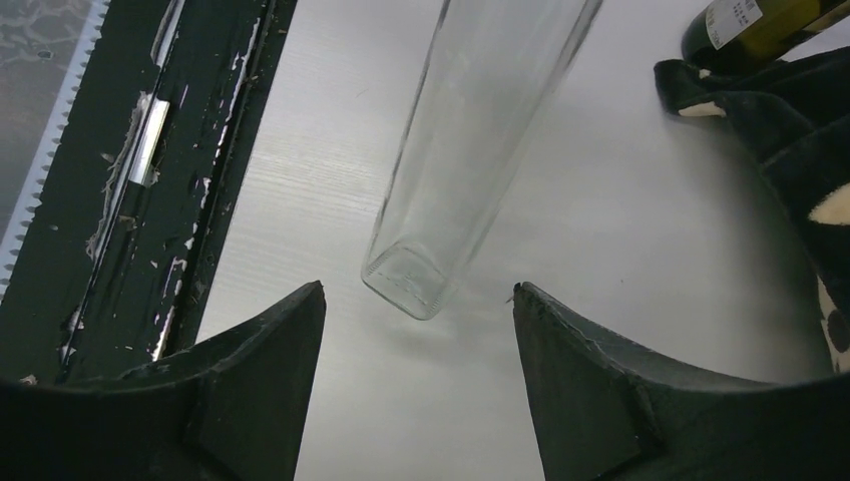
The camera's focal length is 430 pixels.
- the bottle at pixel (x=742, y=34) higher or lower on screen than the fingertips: higher
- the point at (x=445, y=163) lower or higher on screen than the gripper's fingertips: higher
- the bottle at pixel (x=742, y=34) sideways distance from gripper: 26 cm to the right
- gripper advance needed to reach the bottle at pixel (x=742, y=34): 27 cm
